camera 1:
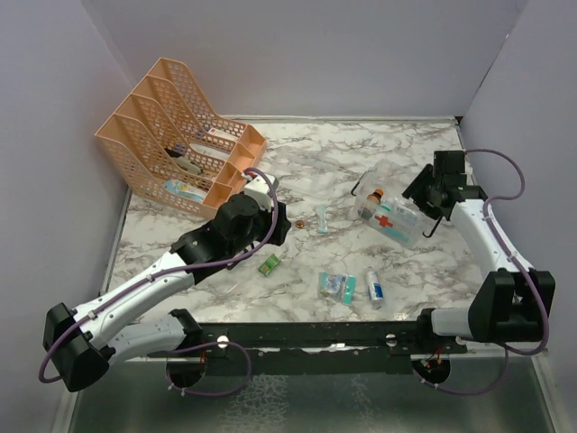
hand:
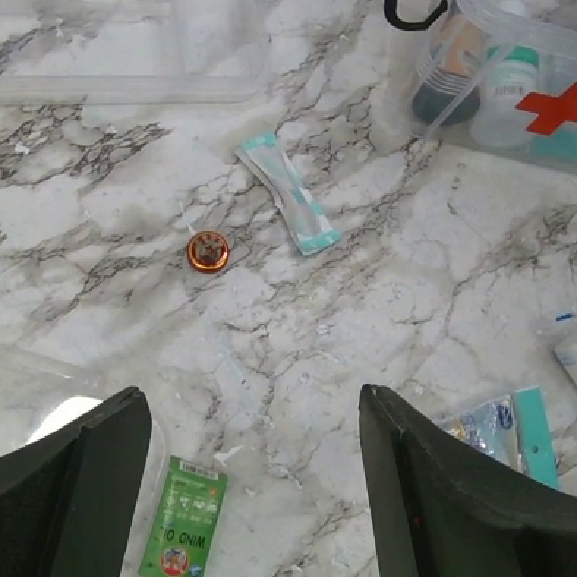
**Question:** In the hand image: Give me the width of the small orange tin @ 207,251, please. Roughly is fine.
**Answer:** around 26 millimetres

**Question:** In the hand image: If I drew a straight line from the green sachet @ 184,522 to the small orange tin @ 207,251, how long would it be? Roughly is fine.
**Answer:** around 158 millimetres

